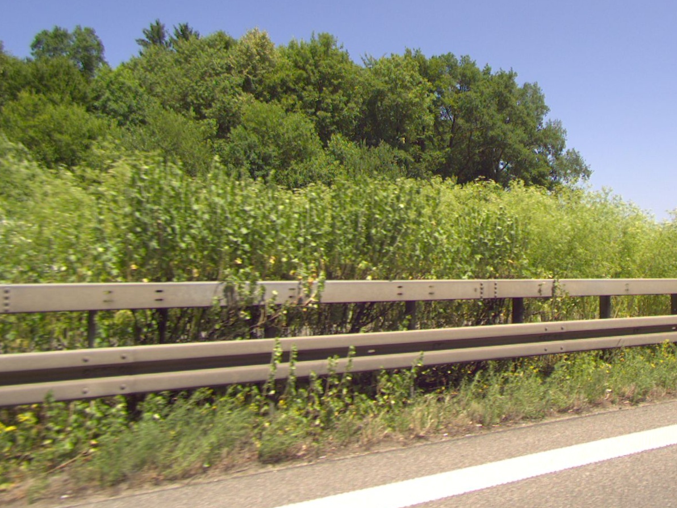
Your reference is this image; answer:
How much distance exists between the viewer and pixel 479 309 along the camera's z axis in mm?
5538

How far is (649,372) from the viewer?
5.42m

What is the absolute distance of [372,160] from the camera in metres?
38.8

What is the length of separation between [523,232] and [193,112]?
35.3 meters

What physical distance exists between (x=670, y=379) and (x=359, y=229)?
12.0 ft

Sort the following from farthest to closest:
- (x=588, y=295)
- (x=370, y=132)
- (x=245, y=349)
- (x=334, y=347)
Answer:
1. (x=370, y=132)
2. (x=588, y=295)
3. (x=334, y=347)
4. (x=245, y=349)

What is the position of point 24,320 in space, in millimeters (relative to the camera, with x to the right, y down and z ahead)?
(-2536, 522, 4866)

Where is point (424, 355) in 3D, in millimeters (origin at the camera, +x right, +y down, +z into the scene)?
(753, 849, 4825)

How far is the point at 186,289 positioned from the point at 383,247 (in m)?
1.67

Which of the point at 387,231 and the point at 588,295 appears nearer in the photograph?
the point at 387,231

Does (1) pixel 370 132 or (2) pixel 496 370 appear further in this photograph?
(1) pixel 370 132

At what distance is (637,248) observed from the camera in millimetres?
7341

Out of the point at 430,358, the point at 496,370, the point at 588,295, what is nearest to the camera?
the point at 430,358

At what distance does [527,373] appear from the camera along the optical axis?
541 centimetres

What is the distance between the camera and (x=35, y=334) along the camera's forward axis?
4.90m

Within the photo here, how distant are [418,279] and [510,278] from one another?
1054 mm

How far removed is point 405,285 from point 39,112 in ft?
121

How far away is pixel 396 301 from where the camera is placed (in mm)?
5201

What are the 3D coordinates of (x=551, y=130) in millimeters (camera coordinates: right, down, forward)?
(26609, -14798, 67268)

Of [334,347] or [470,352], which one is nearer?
[334,347]

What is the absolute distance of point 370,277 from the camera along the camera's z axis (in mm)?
4969

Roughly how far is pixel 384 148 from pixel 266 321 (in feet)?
120

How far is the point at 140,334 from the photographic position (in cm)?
464
